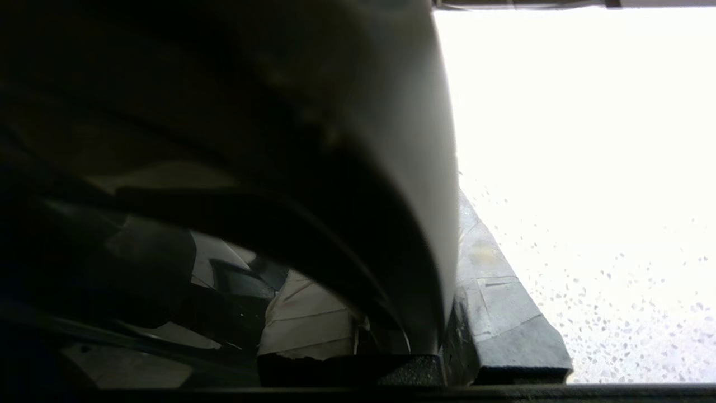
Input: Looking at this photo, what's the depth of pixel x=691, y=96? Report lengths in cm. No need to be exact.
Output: The distance between the lens and pixel x=691, y=96 is 28 cm.
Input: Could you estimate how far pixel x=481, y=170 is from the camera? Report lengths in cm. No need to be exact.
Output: The range from the camera to pixel x=481, y=170 is 28 cm.
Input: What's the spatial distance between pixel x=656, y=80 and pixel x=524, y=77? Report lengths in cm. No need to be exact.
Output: Pixel x=524, y=77 lies at a distance from pixel x=656, y=80 of about 10 cm.
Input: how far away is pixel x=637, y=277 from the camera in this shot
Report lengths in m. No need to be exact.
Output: The distance between the lens and pixel x=637, y=277 is 0.23 m.
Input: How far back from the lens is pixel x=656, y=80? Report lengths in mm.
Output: Seen from the camera, pixel x=656, y=80 lies at a depth of 295 mm.
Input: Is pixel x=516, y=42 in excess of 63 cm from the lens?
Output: no
